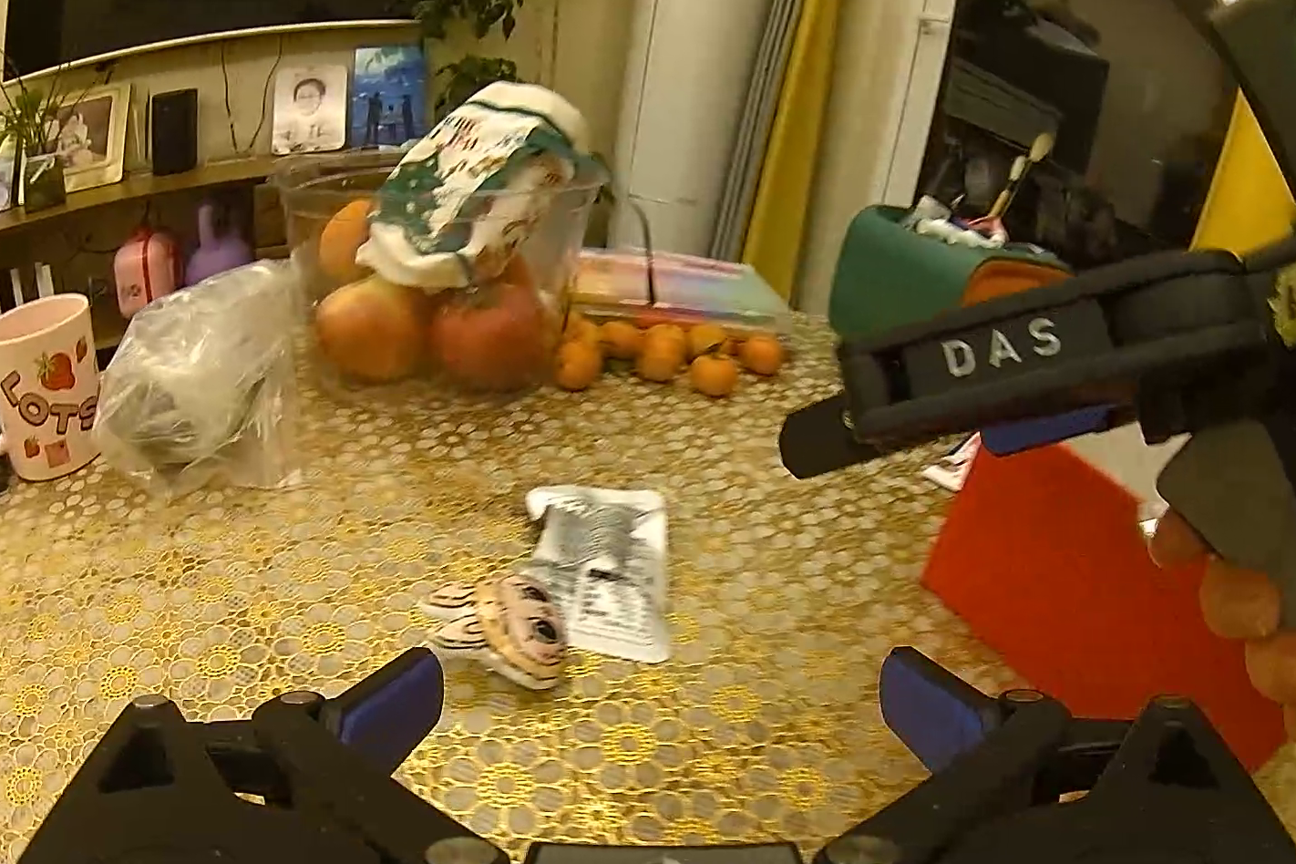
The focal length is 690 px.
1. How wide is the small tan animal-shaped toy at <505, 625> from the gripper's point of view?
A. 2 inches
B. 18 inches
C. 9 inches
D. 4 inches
A
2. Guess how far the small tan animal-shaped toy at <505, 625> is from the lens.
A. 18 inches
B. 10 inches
B
